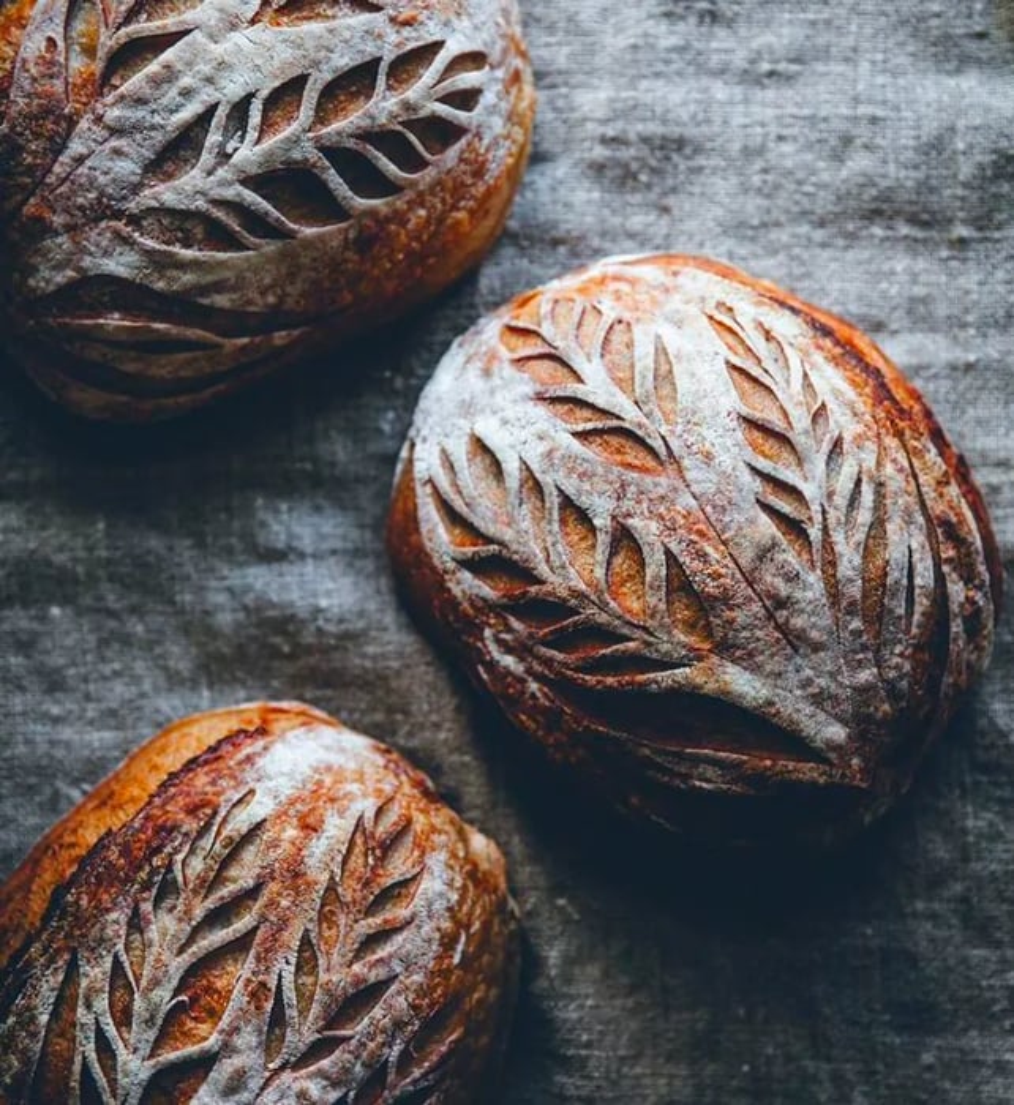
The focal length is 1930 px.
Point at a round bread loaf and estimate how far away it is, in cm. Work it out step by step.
Position in the image: (697, 545)
Edge pixels: (455, 346), (929, 739)
Apparent size = √((929 - 455)² + (739 - 346)²) = 616 px
Physical size ≈ 22.0 cm
Depth = focal length × physical size / apparent size = 1930 × 22.0 / 616 = 68.9 cm
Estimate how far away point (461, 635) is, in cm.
72.2
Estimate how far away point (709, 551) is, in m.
0.68
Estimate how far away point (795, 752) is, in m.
0.69
